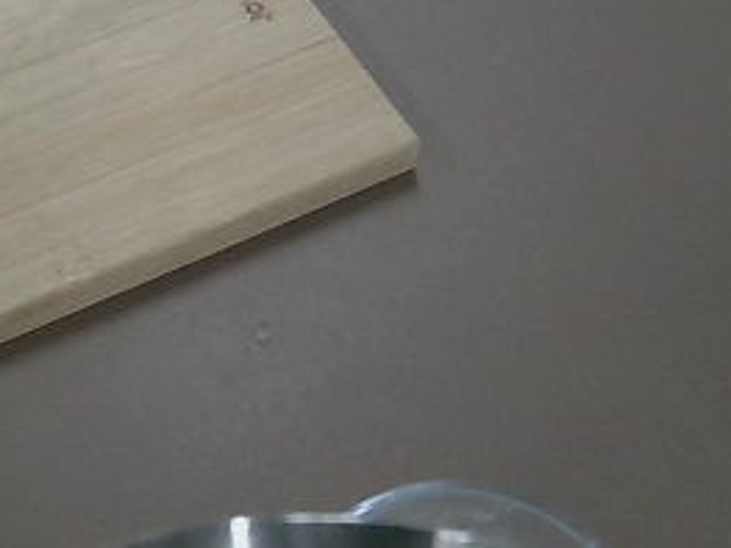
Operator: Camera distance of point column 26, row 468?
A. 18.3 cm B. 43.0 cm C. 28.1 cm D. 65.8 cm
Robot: B. 43.0 cm
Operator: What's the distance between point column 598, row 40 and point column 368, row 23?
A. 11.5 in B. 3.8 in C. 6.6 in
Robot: B. 3.8 in
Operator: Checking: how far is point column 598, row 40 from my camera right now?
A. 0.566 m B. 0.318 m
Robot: A. 0.566 m
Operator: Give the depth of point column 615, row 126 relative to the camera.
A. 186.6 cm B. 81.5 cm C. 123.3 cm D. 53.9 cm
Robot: D. 53.9 cm
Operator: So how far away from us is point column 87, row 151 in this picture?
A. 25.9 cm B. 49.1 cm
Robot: B. 49.1 cm
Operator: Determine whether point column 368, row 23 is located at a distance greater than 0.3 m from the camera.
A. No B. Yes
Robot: B. Yes
